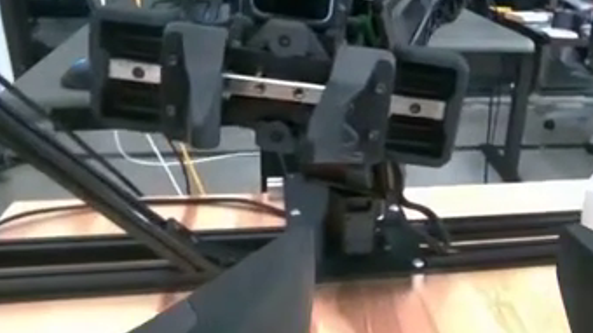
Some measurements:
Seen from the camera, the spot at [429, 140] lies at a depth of 12.3 in.
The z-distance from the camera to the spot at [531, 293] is 20.0 in.
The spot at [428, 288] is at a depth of 20.4 in.
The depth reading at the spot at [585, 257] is 3.4 in.
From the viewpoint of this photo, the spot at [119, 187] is 19.7 in away.
